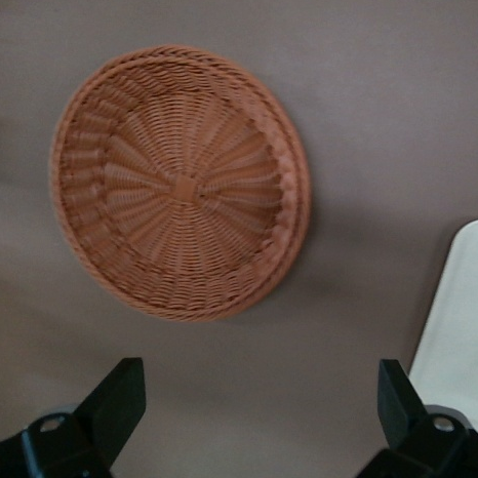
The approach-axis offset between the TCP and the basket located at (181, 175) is 315 mm.
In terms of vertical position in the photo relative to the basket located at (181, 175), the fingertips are further down.
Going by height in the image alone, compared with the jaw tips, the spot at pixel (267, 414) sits lower.
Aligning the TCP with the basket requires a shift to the left.
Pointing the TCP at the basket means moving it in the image up.
